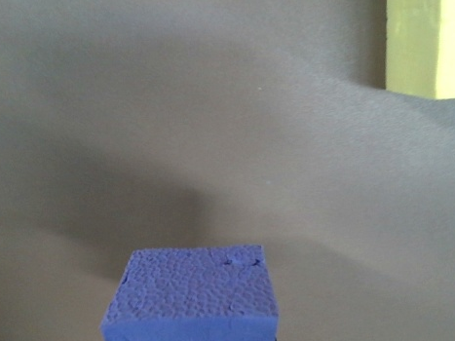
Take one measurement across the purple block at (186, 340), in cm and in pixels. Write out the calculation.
Actual size ≈ 5.6 cm
Opposite edges: (105, 340), (274, 340)
Apparent size = 274 − 105 = 169 px
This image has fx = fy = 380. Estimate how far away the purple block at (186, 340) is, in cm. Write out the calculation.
Depth = focal length × actual size ÷ apparent size = 380 × 5.6 ÷ 169 = 12.6 cm
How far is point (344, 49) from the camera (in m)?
0.20
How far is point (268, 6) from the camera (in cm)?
19.8
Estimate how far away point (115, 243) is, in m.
0.25
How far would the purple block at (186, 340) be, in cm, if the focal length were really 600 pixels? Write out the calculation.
Depth = focal length × actual size ÷ apparent size = 600 × 5.6 ÷ 169 = 19.9 cm
